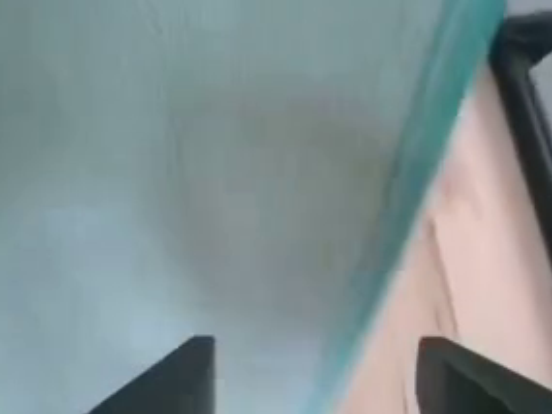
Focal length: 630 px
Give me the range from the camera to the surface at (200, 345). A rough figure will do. ~10 cm
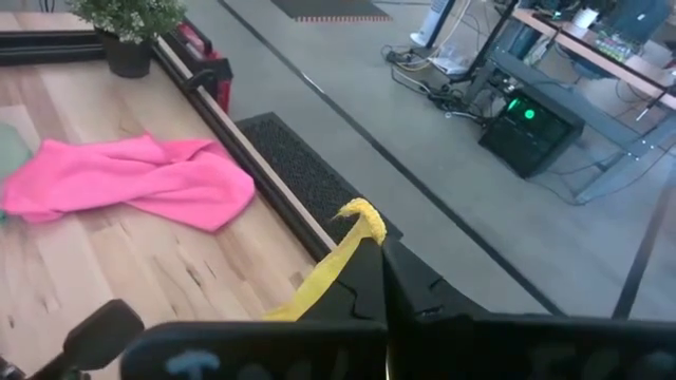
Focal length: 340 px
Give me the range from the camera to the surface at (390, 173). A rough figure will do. ~203 cm
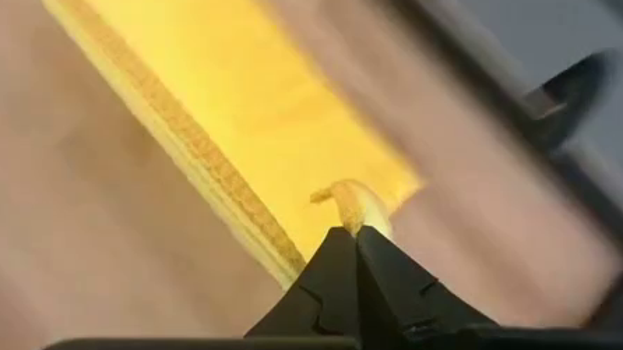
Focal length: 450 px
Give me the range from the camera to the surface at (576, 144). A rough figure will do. ~33 cm
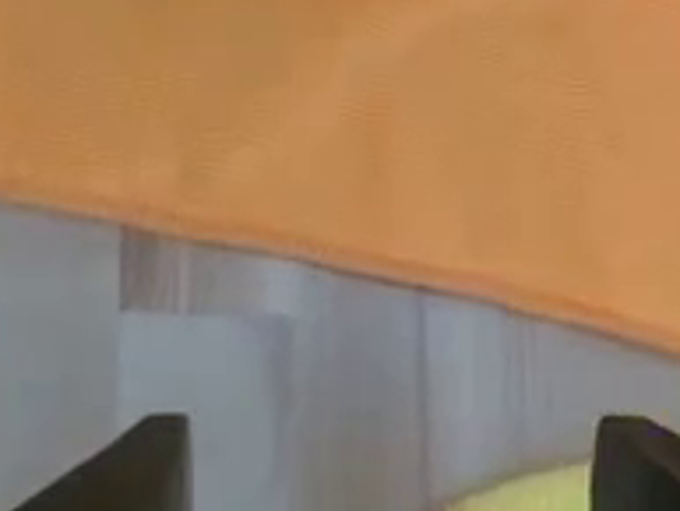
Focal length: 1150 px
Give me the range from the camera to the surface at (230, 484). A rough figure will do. ~28 cm
